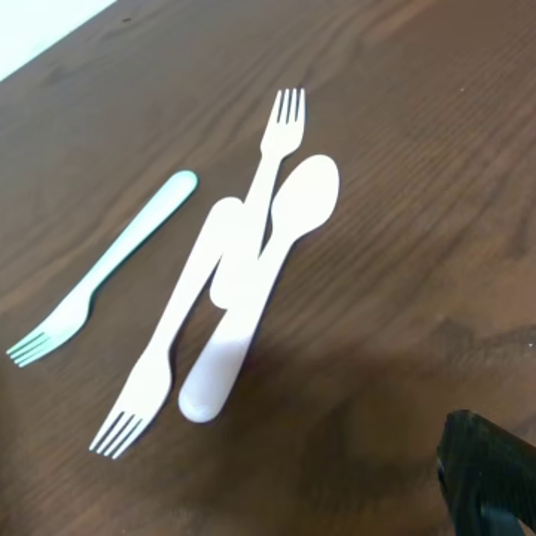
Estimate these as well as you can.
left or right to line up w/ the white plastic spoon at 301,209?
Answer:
right
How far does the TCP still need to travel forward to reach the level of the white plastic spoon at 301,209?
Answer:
19 cm
